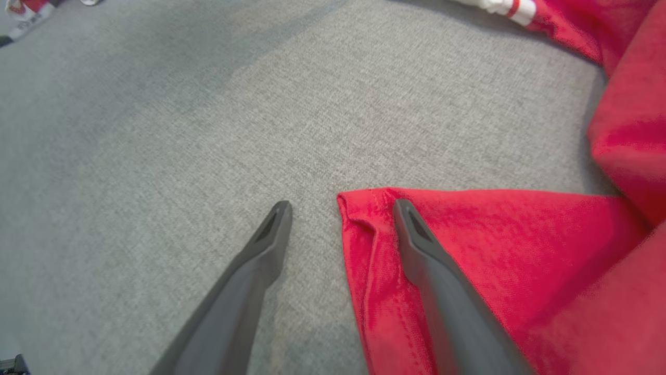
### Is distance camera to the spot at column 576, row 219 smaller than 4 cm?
No.

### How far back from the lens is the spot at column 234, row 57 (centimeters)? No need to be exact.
About 15 cm.

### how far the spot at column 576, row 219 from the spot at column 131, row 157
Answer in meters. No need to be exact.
About 0.19 m.

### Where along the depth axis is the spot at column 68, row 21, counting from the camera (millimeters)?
About 198 mm.

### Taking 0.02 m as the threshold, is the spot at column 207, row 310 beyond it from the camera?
Yes.

